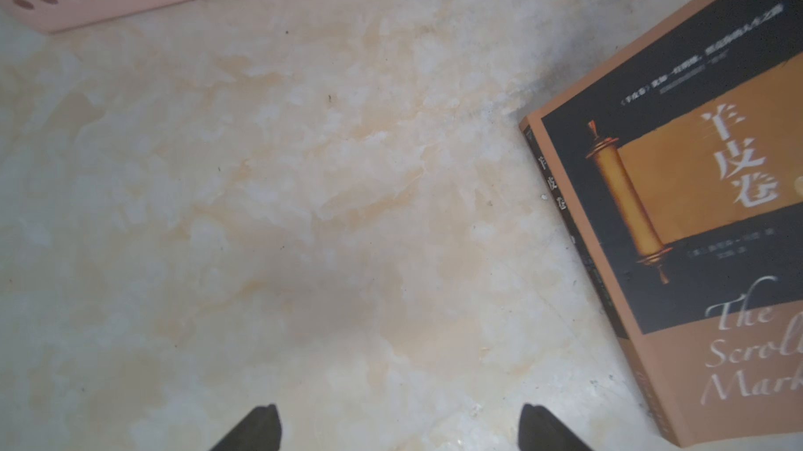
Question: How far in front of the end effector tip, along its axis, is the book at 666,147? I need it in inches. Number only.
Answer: 3.4

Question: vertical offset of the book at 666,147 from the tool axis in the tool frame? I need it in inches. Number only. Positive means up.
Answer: 2.3

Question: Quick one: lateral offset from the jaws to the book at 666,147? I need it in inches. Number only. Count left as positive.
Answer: -5.5

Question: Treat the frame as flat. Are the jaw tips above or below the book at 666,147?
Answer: below

